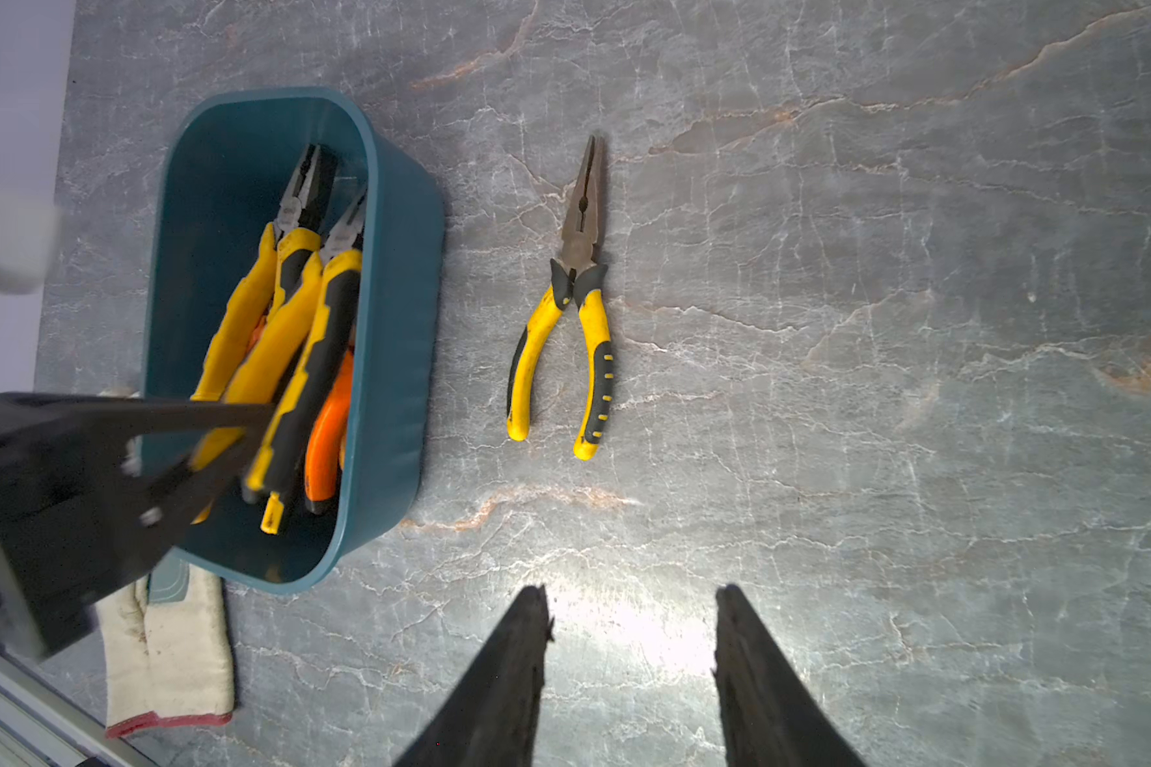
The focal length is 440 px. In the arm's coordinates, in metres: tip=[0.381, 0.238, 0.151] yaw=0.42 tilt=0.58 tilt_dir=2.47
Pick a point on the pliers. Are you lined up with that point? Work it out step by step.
Pliers: at (576, 272)
Spot straight below the gripper: (703, 484)
Error right in the image ≈ -0.066 m
Error up in the image ≈ 0.105 m
Image right, in the arm's axes = (cos(yaw), sin(yaw)) = (cos(0.42), sin(0.42)) = (0.913, 0.408)
Image up, in the arm's axes = (-sin(yaw), cos(yaw)) = (-0.408, 0.913)
Move = error right × image right + error up × image up = -0.066 × (0.913, 0.408) + 0.105 × (-0.408, 0.913) = (-0.103, 0.069) m
Target = tip + move = (0.381, 0.238) + (-0.103, 0.069) = (0.278, 0.307) m
Length of the move = √((-0.103)² + 0.069²) = 0.124 m
Lined up (within 0.02 m)? 0.124 ≥ 0.02, so no
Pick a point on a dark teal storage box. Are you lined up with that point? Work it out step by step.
Dark teal storage box: at (246, 134)
Spot straight below the gripper: (703, 484)
Error right in the image ≈ -0.268 m
Error up in the image ≈ 0.188 m
Image right, in the arm's axes = (cos(yaw), sin(yaw)) = (cos(0.42), sin(0.42)) = (0.913, 0.408)
Image up, in the arm's axes = (-sin(yaw), cos(yaw)) = (-0.408, 0.913)
Move = error right × image right + error up × image up = -0.268 × (0.913, 0.408) + 0.188 × (-0.408, 0.913) = (-0.321, 0.062) m
Target = tip + move = (0.381, 0.238) + (-0.321, 0.062) = (0.060, 0.300) m
Length of the move = √((-0.321)² + 0.062²) = 0.327 m
Lined up (within 0.02 m)? 0.327 ≥ 0.02, so no
